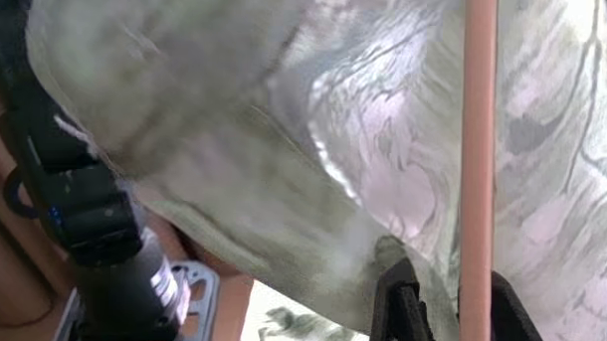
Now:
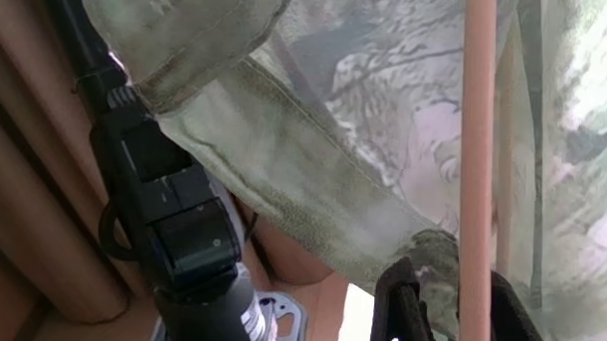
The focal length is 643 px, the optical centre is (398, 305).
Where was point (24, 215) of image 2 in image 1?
out of view
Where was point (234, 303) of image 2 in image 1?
[143, 266]
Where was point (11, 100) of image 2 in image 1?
out of view
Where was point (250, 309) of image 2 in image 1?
[160, 273]
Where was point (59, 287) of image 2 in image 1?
out of view
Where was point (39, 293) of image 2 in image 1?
out of view
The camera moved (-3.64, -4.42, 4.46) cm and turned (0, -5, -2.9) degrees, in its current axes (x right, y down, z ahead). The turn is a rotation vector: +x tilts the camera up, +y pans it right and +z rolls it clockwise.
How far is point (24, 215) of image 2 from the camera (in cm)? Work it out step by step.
Same point in image 1: out of view, so can't triangulate
Depth ≈ 149.9 cm
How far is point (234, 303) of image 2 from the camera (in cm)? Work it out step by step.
Same point in image 1: (143, 266)
Lens distortion: small
Without the rotation = (143, 266) rotated by (0, 5, 2.9) degrees = (208, 256)
Disparity in y = 256 − 303 = -47 px
Pixels from centre = 256 − 305 = -49 px
Depth = (focal length × move down − pixels from centre × move ahead) / disparity = (643 × (-4.42) − (-49) × 4.46) / (-47) = (-2842.06 − (-218.54)) / (-47) = -2623.52 / (-47) = 55.8 cm
